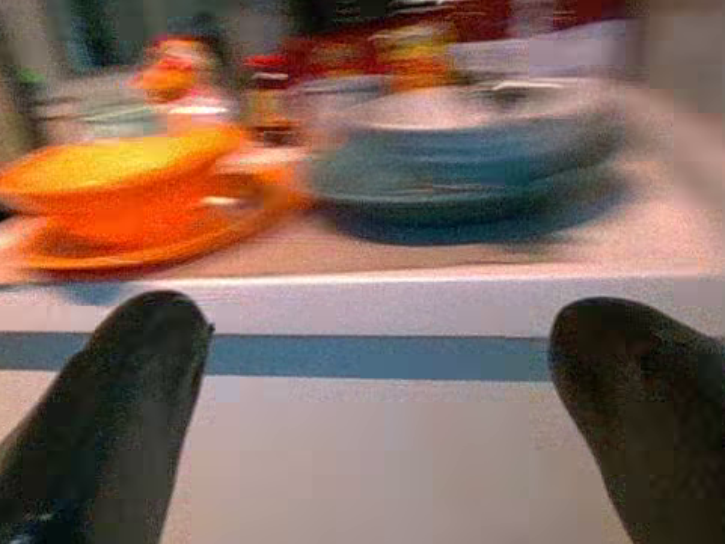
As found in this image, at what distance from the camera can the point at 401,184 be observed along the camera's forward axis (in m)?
0.346

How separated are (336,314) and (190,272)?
9.3 centimetres

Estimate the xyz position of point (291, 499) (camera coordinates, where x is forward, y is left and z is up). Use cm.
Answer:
(40.5, 4.7, -15.1)

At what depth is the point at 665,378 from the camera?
0.076 meters

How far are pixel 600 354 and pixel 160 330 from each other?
0.206 feet

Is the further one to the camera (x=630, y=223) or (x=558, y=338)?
(x=630, y=223)

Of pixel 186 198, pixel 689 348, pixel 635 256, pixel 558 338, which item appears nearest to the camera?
pixel 689 348

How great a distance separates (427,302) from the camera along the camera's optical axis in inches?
11.87

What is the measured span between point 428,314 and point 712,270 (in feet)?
0.401

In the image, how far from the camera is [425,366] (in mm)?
326

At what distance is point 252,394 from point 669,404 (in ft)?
1.056

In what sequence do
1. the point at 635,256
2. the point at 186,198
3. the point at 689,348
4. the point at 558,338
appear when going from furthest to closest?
the point at 186,198 > the point at 635,256 > the point at 558,338 > the point at 689,348

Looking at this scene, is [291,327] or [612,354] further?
[291,327]

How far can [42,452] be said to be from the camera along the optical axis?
0.195ft

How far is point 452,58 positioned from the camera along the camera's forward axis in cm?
60.0

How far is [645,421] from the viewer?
3.10 inches

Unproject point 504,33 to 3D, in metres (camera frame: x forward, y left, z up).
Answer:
(0.565, -0.129, 0.217)

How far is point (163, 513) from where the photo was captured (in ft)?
0.257

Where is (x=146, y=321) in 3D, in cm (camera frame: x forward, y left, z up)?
(8.5, 3.0, -0.7)

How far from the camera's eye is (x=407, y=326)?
0.312 meters

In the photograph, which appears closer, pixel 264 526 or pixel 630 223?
pixel 630 223

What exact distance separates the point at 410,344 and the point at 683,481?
0.821ft

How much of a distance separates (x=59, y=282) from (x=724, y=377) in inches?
14.49
